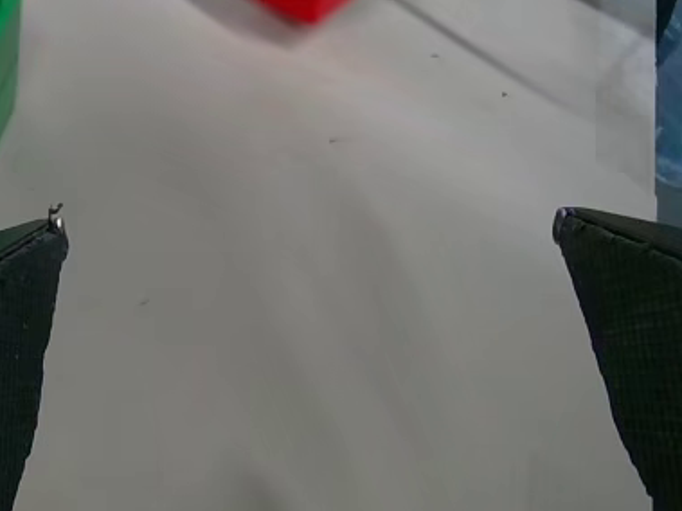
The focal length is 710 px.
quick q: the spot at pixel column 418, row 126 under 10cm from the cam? no
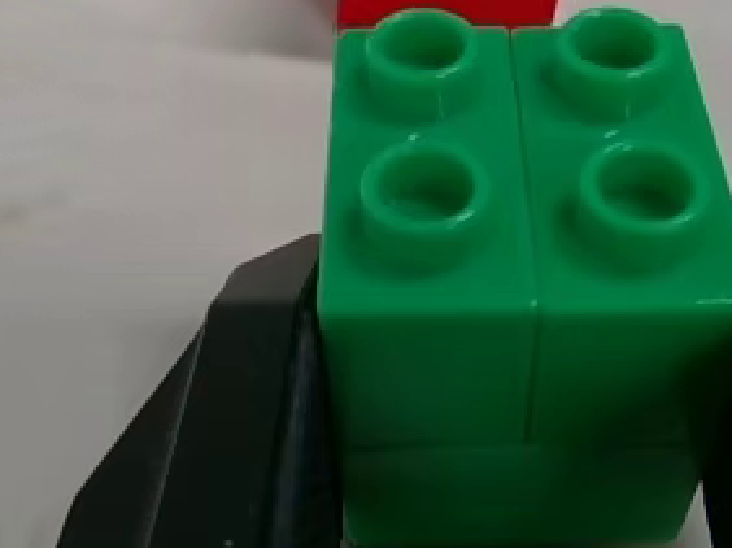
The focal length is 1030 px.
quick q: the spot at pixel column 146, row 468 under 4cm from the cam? no
